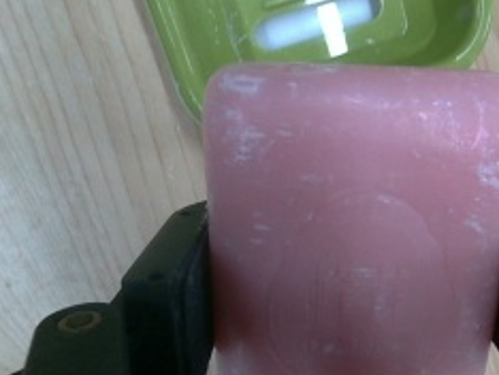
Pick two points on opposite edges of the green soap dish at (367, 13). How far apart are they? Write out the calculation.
True span: about 8.4 cm
Edges: (163, 40), (483, 40)
Span in pixels = 483 - 163 = 320 px
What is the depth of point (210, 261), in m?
0.081
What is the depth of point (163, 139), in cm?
15.9
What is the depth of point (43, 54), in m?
0.148
